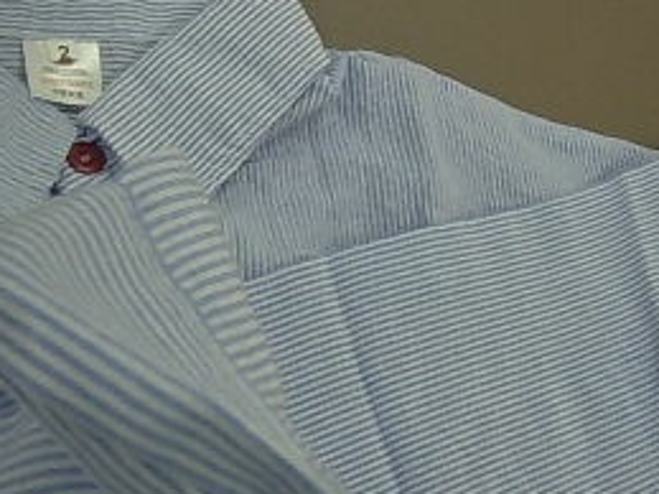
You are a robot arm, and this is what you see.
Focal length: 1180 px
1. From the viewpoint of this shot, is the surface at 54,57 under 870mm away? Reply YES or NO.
YES
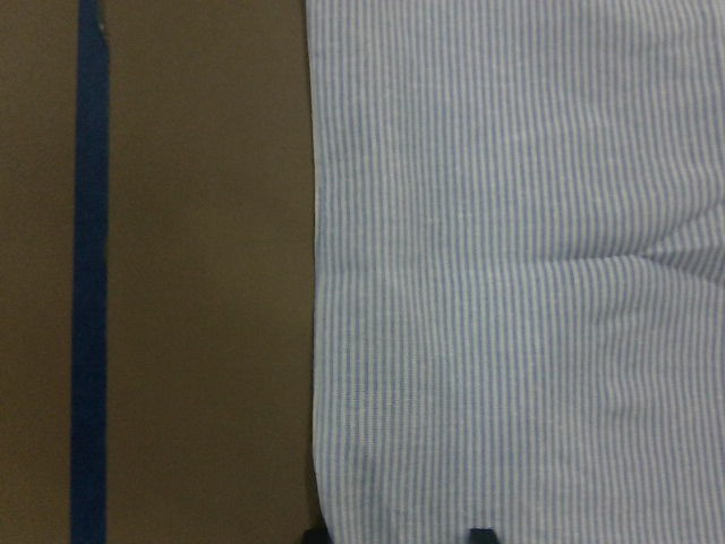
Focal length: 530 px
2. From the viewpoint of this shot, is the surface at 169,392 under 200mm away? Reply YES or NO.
YES
